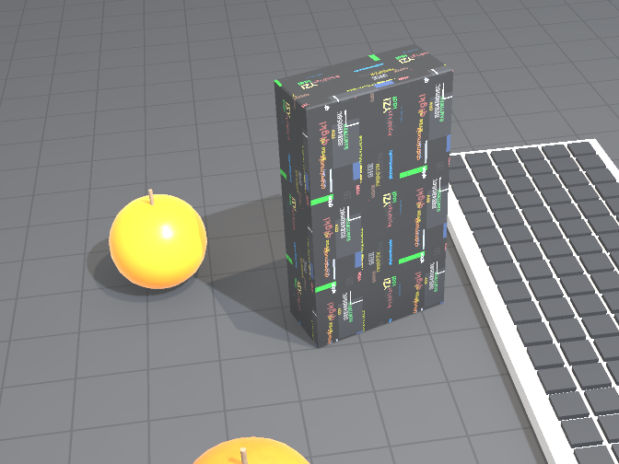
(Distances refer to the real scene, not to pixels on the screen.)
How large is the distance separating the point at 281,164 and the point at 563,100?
1.173 ft

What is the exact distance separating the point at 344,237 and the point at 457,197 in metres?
0.156

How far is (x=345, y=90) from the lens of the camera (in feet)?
1.668

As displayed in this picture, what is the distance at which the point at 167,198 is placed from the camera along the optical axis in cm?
62.3

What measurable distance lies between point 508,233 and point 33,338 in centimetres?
30.2

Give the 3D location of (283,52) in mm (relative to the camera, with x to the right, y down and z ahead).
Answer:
(-24, -164, 921)

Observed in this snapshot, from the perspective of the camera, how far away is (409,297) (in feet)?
1.956

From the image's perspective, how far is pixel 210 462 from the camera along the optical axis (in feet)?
1.424

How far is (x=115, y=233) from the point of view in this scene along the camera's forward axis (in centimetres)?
61.3

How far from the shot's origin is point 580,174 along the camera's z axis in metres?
0.695

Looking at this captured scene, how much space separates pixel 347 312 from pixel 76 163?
29.6cm

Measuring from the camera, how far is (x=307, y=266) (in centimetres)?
55.9

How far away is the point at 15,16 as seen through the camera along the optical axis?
1.023 metres

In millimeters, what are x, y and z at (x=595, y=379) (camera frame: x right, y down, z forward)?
(150, 78, 529)

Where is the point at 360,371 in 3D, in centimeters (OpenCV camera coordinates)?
(2.9, 7.9, 56.6)

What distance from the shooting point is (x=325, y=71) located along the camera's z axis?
0.528 m
